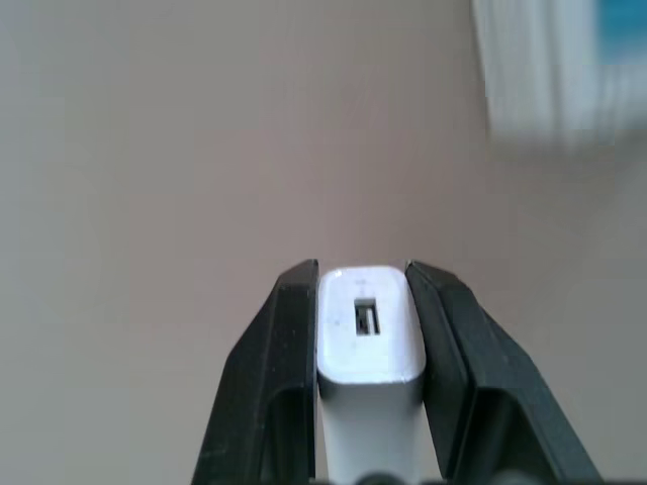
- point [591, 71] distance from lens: 95 mm.
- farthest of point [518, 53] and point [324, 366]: Point [518, 53].
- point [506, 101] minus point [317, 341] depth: 40 mm.
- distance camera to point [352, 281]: 96 mm.
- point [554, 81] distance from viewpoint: 101 mm.
